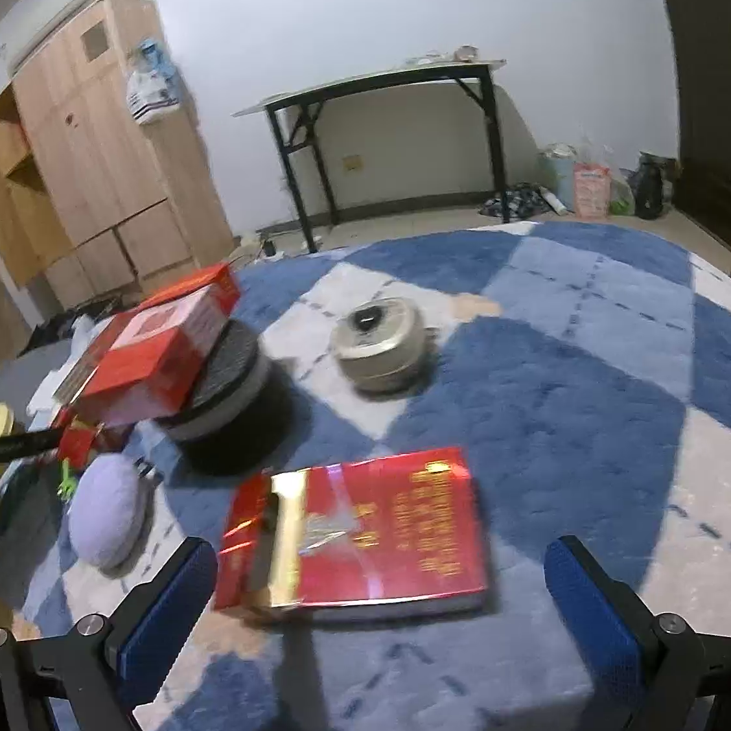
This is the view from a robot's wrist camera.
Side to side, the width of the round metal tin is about 0.053m.
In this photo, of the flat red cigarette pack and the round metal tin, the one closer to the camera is the flat red cigarette pack.
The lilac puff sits 0.187m from the camera.
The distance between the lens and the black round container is 0.195m.
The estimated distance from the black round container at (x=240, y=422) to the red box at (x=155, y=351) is 0.056m.
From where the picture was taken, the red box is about 0.168m away.
